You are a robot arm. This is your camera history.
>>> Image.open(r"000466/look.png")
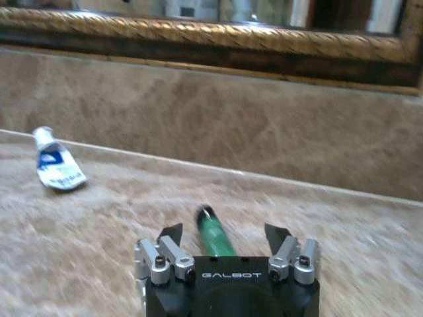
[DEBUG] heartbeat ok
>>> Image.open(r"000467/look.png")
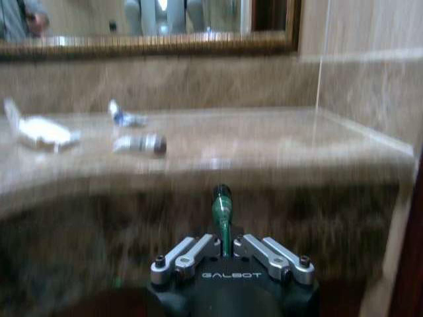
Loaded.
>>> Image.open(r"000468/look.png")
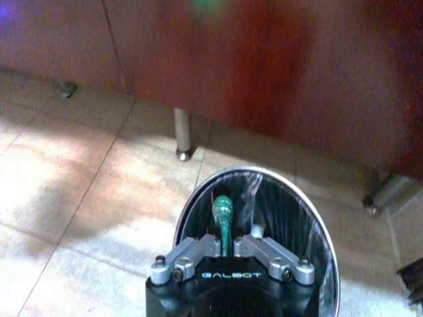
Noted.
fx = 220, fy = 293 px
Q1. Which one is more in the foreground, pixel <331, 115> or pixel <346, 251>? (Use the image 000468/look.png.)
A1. That's pixel <331, 115>.

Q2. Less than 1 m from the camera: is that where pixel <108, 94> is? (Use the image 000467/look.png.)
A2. yes

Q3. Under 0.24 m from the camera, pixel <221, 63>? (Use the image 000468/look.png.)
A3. no

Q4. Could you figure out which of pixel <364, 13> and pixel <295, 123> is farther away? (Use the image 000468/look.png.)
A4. My answer is pixel <295, 123>.

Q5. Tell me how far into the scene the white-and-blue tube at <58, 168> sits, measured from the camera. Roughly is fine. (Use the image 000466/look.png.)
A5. That's 0.34 m.

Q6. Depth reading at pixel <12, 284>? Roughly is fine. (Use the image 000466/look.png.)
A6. Roughly 0.19 m.

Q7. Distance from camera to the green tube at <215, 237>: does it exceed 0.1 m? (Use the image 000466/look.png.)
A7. yes

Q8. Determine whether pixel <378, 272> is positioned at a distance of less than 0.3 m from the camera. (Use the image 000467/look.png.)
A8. no

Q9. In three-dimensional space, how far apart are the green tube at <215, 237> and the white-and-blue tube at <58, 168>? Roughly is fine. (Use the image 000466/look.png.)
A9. ~0.28 m

